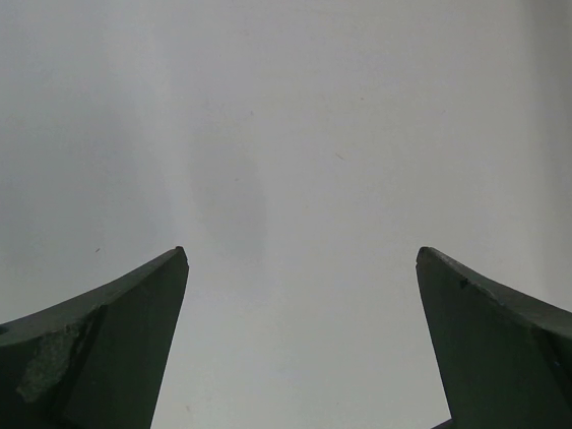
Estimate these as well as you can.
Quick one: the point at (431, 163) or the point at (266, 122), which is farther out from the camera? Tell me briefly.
The point at (431, 163) is farther.
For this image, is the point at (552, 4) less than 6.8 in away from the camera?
no
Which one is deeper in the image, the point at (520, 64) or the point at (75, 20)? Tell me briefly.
It would be the point at (520, 64).
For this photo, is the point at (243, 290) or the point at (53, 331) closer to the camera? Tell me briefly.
It looks like the point at (53, 331) is nearer.
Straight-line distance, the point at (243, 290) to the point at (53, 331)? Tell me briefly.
Estimated: 8.5 in.
